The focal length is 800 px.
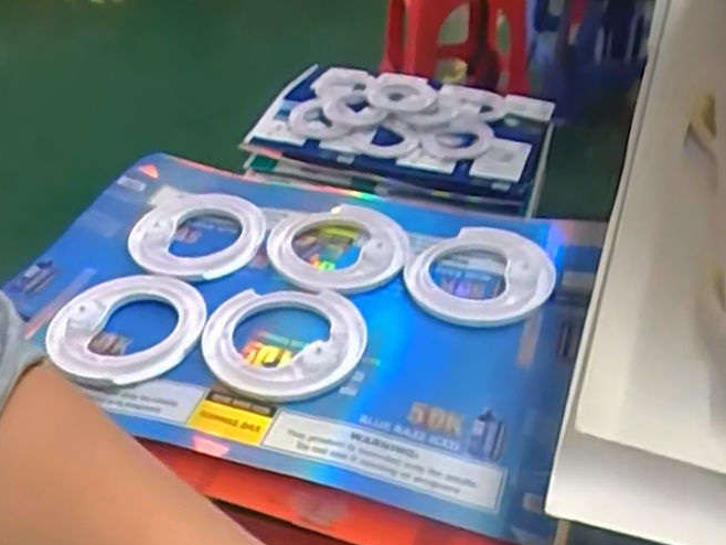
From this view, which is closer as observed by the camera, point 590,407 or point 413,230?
point 590,407

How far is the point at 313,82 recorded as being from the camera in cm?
167.7

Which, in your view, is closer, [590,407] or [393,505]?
[590,407]

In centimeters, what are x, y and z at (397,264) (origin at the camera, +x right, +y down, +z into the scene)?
(3.2, -0.8, 74.5)

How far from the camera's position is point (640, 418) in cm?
24.3

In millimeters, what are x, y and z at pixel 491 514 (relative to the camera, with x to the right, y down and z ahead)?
(87, 164, 548)

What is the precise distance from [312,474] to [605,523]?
1.162 feet

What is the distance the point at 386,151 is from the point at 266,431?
0.967 meters

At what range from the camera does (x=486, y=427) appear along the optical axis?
613 millimetres

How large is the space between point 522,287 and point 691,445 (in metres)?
0.485

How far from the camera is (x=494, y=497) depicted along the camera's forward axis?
0.563 m

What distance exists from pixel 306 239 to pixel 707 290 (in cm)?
55.0

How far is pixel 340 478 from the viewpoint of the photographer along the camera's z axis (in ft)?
1.861

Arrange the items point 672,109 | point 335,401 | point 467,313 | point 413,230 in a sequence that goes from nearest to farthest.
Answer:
point 672,109
point 335,401
point 467,313
point 413,230

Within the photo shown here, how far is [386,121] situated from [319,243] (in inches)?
30.54

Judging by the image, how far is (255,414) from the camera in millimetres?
621

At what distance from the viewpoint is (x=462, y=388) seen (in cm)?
64.6

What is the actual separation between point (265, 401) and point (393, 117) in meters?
0.984

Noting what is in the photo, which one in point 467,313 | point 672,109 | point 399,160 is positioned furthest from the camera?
point 399,160

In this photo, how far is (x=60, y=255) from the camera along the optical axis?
31.47 inches

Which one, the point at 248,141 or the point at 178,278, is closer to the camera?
the point at 178,278

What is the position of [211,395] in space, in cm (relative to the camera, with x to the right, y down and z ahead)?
(-12.1, 9.8, 63.4)

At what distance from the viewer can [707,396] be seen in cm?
24.2
